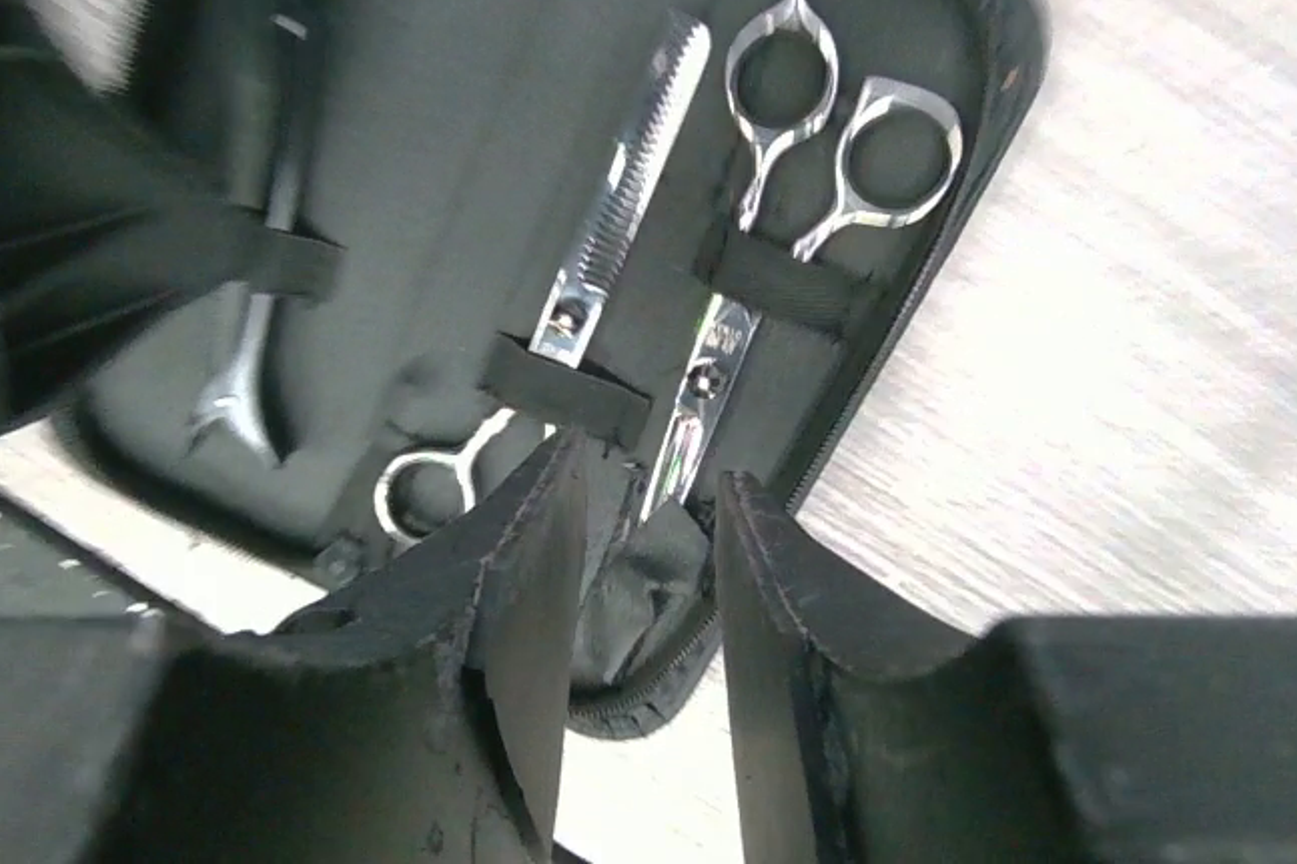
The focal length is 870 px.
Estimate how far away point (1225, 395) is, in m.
0.205
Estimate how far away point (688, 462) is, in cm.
22.3
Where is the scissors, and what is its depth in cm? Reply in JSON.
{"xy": [889, 97], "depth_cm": 19.5}
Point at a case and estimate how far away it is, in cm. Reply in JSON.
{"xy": [498, 3], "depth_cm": 19.9}
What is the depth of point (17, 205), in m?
0.140
